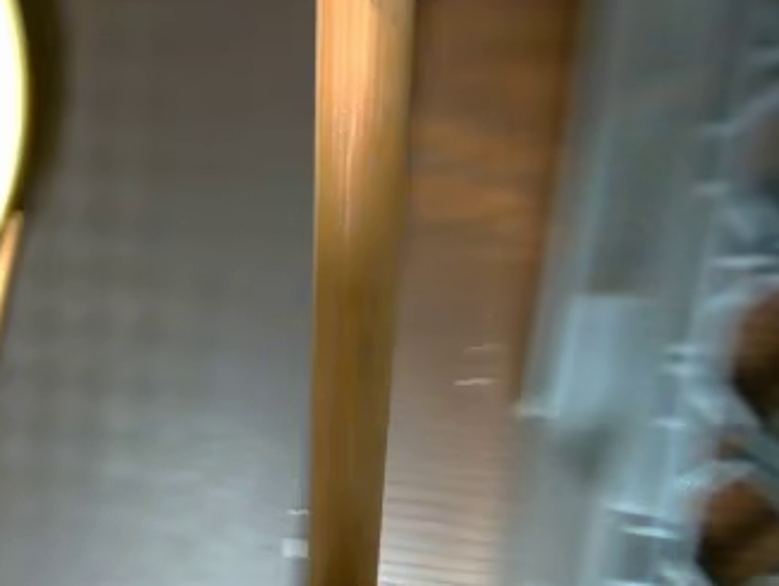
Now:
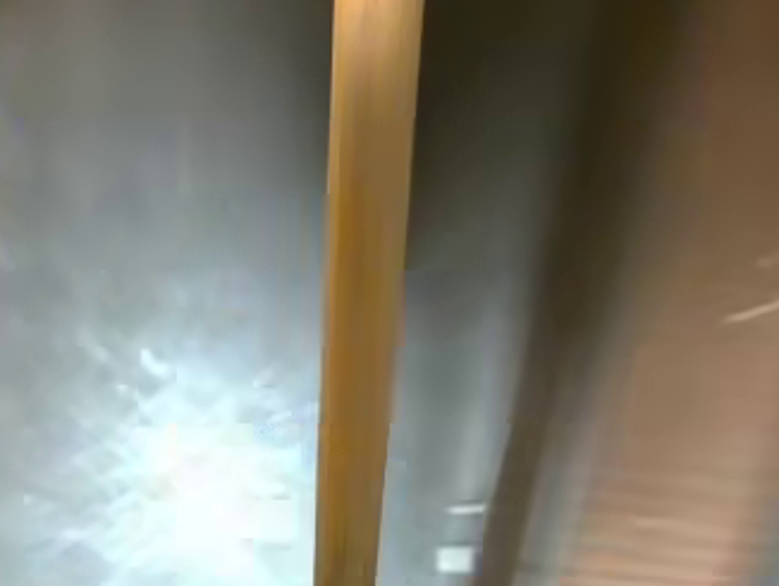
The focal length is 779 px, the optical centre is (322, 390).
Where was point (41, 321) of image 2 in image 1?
[35, 388]
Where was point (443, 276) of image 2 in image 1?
[275, 359]
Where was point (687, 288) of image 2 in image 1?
[426, 365]
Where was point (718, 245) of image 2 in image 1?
[441, 339]
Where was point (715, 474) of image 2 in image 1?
[464, 490]
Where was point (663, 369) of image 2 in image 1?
[418, 418]
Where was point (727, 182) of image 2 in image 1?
[441, 301]
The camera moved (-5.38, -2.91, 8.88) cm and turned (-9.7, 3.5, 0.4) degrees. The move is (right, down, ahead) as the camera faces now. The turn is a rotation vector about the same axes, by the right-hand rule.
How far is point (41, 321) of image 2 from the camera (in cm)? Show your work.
Same point in image 1: (35, 388)
Lens distortion: small
Without the rotation = (35, 388) rotated by (9.7, -3.5, -0.4) degrees = (-26, 255)
Disparity in x = -26 - 41 = -67 px
Pixels from centre = -26 - 322 = -348 px
Depth = (focal length * move right - pixels from centre * move ahead) / disparity = (779 * (-5.38) - (-348) * 8.88) / (-67) = (-4191.02 - (-3090.24)) / (-67) = -1100.78 / (-67) = 16.4 cm
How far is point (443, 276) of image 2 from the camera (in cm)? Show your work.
Same point in image 1: (275, 359)
Lens distortion: small
Without the rotation = (275, 359) rotated by (9.7, -3.5, -0.4) degrees = (225, 225)
Disparity in x = 225 - 443 = -218 px
Pixels from centre = 225 - 322 = -97 px
Depth = (focal length * move right - pixels from centre * move ahead) / disparity = (779 * (-5.38) - (-97) * 8.88) / (-218) = (-4191.02 - (-861.36)) / (-218) = -3329.66 / (-218) = 15.3 cm
